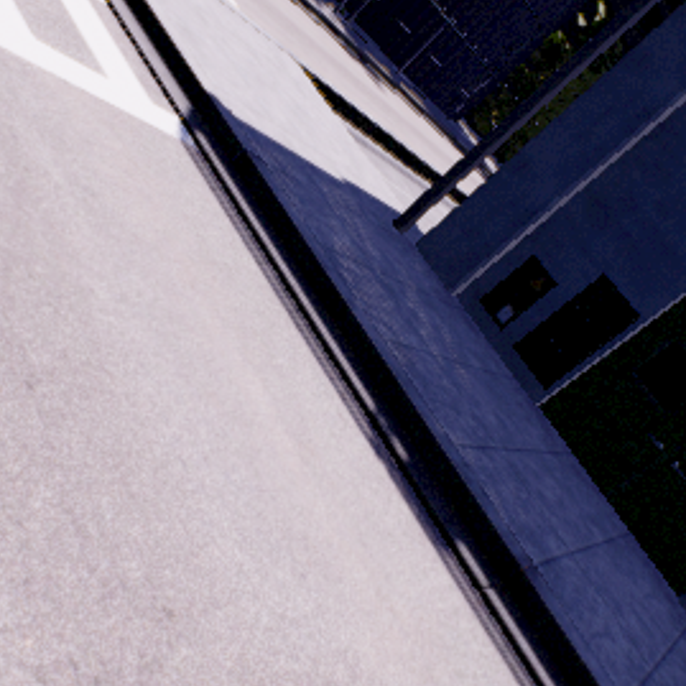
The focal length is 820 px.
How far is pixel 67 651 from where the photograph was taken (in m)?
3.06

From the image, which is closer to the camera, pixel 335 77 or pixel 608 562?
pixel 608 562

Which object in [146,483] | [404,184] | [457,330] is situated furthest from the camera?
[404,184]

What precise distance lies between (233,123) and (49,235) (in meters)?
4.21

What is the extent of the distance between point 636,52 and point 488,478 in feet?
21.8

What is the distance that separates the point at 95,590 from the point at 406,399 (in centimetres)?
423

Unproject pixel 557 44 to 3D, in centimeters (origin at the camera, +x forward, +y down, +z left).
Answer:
(4943, -1765, -1276)

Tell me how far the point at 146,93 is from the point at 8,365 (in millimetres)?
5082

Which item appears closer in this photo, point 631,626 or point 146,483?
point 146,483

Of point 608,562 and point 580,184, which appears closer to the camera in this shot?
point 608,562

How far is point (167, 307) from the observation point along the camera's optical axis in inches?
218

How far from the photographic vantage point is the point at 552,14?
40.1 meters

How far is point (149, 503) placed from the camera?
4.01 metres

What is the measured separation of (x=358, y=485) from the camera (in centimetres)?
594

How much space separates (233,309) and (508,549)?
2.96 m

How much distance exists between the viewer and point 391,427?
7044 millimetres

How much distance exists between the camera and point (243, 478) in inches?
190

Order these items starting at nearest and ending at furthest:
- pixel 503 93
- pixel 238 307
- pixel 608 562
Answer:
1. pixel 238 307
2. pixel 608 562
3. pixel 503 93

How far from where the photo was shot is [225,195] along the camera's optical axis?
8.04 metres

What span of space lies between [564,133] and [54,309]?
8616 mm

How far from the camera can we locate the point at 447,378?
342 inches

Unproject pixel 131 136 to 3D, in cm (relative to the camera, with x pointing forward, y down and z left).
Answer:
(716, -178, 183)

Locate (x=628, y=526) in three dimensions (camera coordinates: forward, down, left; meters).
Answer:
(10.51, 2.40, -3.72)
